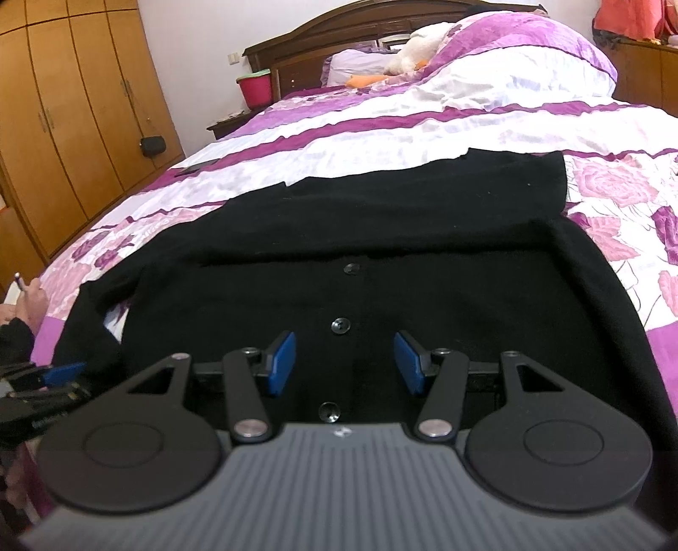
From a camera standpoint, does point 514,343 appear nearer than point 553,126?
Yes

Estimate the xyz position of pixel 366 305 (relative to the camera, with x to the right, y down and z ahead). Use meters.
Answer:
(0.015, 0.028, 0.202)

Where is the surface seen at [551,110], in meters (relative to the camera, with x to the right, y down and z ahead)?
(0.440, -0.320, 0.505)

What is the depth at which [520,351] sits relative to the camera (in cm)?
14.9

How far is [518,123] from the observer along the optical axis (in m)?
0.405

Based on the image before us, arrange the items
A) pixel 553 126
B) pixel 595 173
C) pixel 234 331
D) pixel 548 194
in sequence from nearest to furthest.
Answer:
pixel 234 331
pixel 548 194
pixel 595 173
pixel 553 126

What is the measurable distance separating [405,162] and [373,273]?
23.5 cm

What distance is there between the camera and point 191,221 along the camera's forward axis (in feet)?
1.289

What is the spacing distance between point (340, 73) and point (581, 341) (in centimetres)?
199.7

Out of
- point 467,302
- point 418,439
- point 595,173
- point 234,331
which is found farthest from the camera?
point 595,173

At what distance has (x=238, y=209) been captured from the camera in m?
0.374

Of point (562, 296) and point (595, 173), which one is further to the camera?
point (595, 173)

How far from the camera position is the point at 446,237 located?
0.737 ft

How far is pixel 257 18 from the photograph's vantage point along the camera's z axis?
172.4cm

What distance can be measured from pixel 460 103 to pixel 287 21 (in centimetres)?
183.3

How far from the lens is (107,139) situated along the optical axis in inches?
65.30

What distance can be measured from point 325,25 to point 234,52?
74.4cm

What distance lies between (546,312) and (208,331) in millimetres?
233

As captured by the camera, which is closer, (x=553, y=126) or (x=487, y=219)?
(x=487, y=219)

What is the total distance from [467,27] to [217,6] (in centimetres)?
193.9

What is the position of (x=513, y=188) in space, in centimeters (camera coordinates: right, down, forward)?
(16.1, -6.9, 26.3)

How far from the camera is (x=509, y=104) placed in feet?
1.970

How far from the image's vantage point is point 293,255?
0.859 feet
